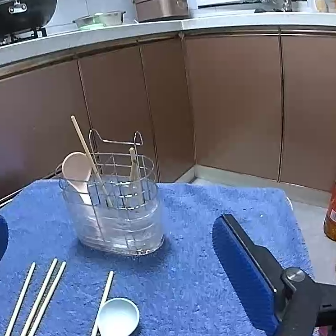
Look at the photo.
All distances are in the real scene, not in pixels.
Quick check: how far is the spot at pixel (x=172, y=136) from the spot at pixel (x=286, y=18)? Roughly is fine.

~693 mm

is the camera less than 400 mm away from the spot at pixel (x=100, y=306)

Yes

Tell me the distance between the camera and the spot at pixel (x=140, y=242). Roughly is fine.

~382 mm

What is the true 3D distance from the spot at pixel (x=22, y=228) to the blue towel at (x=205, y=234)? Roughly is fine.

~333 mm

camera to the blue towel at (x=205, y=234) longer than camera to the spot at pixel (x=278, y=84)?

No

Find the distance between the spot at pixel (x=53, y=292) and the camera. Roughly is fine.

~334 mm

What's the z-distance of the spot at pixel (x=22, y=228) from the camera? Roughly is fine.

~464 mm

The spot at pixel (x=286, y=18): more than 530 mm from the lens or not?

Yes

